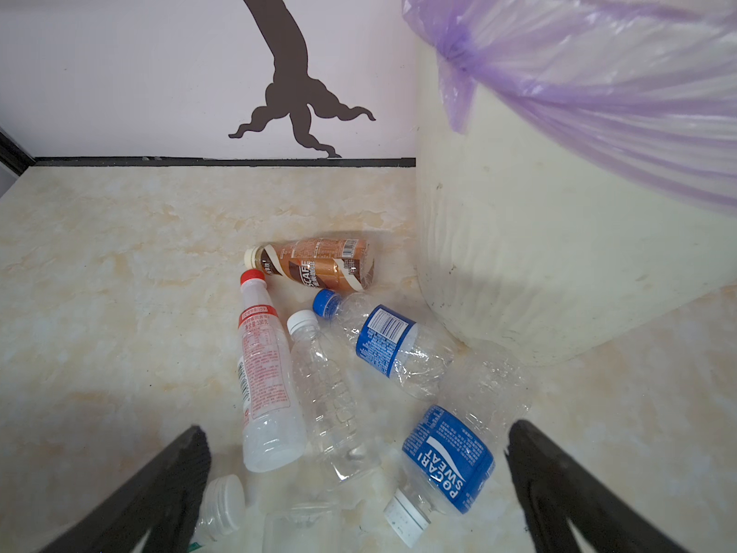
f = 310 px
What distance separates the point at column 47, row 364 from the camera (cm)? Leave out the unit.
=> 36.9
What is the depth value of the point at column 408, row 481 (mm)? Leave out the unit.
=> 264
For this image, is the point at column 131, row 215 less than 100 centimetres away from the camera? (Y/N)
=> Y
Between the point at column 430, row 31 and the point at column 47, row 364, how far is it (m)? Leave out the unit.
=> 0.524
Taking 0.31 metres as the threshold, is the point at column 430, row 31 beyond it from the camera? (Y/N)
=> N
